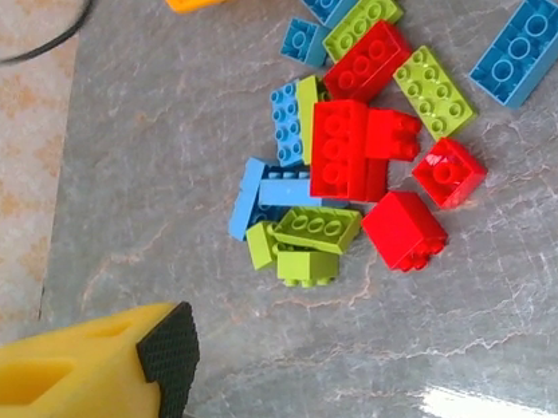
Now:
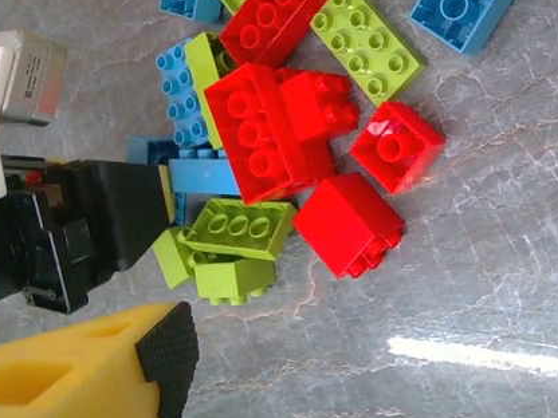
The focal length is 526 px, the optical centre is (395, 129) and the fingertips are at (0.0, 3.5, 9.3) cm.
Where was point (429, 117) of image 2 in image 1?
[476, 154]
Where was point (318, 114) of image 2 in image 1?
[389, 143]
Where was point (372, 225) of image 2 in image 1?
[422, 230]
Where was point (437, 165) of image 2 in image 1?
[478, 192]
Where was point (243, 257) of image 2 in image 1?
[317, 250]
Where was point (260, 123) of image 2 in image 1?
[343, 143]
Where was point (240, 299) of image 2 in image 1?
[310, 282]
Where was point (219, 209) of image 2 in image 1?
[301, 212]
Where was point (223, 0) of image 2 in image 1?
[329, 51]
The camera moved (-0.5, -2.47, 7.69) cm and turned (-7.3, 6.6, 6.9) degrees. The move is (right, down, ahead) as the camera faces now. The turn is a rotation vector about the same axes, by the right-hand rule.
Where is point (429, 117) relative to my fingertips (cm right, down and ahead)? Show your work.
Same point in image 1: (476, 154)
Lens distortion: small
Corrected for the turn = (476, 154) rotated by (7.3, -6.6, -6.9) degrees = (413, 81)
Shift in y = 81 - 117 = -36 px
Pixels from centre = 81 - 129 = -48 px
Depth = (focal length * move down - pixels from centre * move ahead) / shift = (526 * (-2.47) - (-48) * 7.69) / (-36) = (-1299.22 - (-369.12)) / (-36) = -930.1 / (-36) = 25.8 cm
Right of the camera = (x - centre x) * depth / focal length = (429 - 395) * 25.8 / 526 = 1.7 cm
Down from the camera = (y - centre y) * depth / focal length = (117 - 129) * 25.8 / 526 = -0.6 cm
From the fingertips = (right, down, depth) - fingertips = (1.7, -0.6, 25.8) - (0.0, 3.5, 9.3) = (1.7, -4.1, 16.5) cm
Between the fingers? no
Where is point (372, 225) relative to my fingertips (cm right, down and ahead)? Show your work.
Same point in image 1: (422, 230)
Lens distortion: small
Corrected for the turn = (422, 230) rotated by (7.3, -6.6, -6.9) degrees = (369, 162)
Shift in y = 162 - 225 = -63 px
Pixels from centre = 162 - 129 = 33 px
Depth = (focal length * move down - pixels from centre * move ahead) / shift = (526 * (-2.47) - 33 * 7.69) / (-63) = (-1299.22 - 253.77) / (-63) = -1552.99 / (-63) = 24.7 cm
Right of the camera = (x - centre x) * depth / focal length = (372 - 395) * 24.7 / 526 = -1.1 cm
Down from the camera = (y - centre y) * depth / focal length = (225 - 129) * 24.7 / 526 = 4.5 cm
From the fingertips = (right, down, depth) - fingertips = (-1.1, 4.5, 24.7) - (0.0, 3.5, 9.3) = (-1.1, 1.0, 15.4) cm
Between the fingers? no
